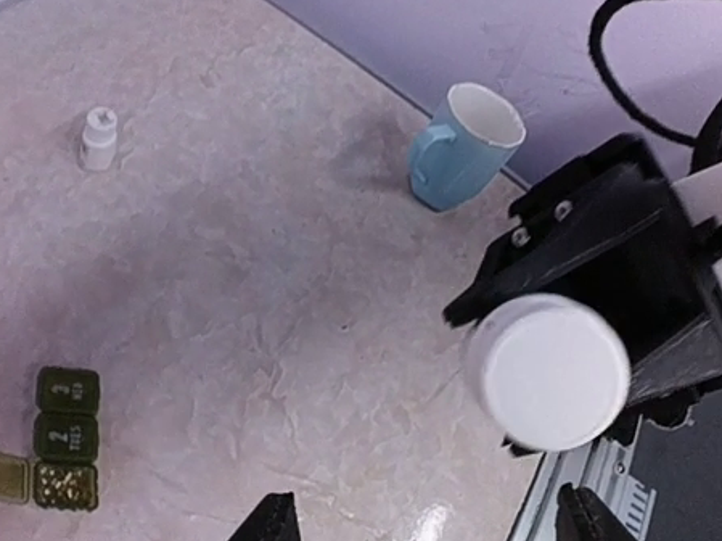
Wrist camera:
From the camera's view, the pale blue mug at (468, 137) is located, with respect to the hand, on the right.
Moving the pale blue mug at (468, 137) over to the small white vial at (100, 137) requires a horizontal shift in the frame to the left.
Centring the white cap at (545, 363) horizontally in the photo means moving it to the left.
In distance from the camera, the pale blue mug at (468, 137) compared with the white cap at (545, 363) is farther.
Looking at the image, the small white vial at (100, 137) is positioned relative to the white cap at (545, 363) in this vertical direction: up.
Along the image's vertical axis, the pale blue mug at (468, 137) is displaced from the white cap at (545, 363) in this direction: up.
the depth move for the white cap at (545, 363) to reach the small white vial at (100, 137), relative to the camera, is farther
